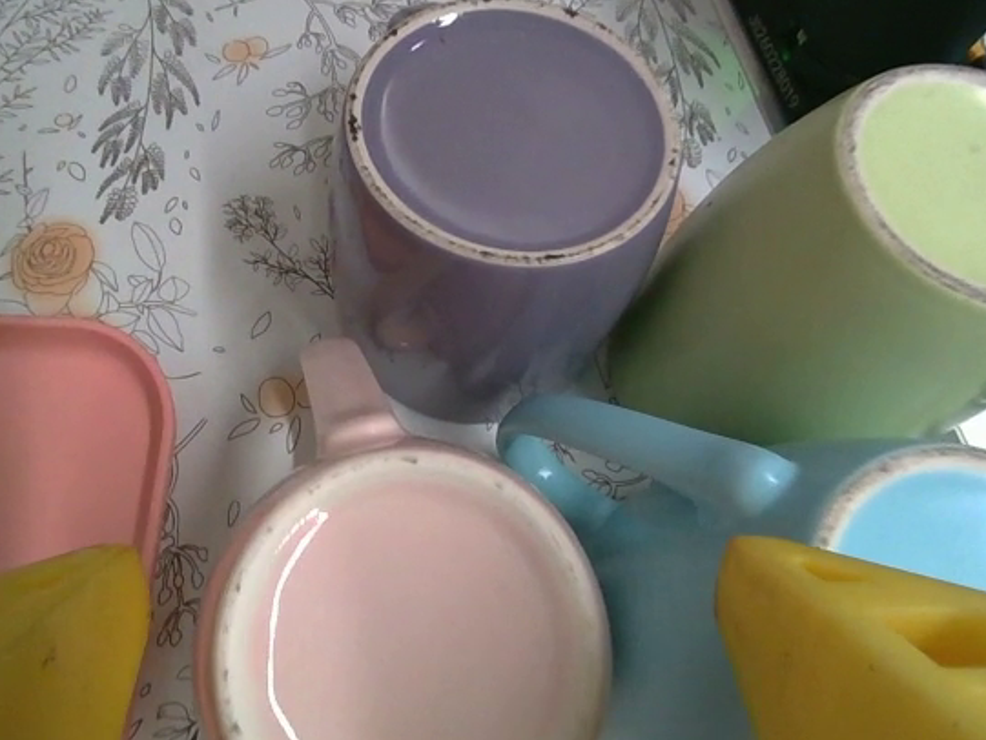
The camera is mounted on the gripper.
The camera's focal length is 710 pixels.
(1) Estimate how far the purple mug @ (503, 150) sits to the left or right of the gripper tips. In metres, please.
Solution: Right 0.016 metres
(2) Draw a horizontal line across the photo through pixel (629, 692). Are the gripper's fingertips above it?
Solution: Yes
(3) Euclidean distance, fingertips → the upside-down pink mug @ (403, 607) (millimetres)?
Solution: About 8 millimetres
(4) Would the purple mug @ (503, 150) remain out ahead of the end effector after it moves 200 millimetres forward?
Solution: No
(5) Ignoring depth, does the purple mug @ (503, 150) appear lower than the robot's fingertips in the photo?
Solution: No
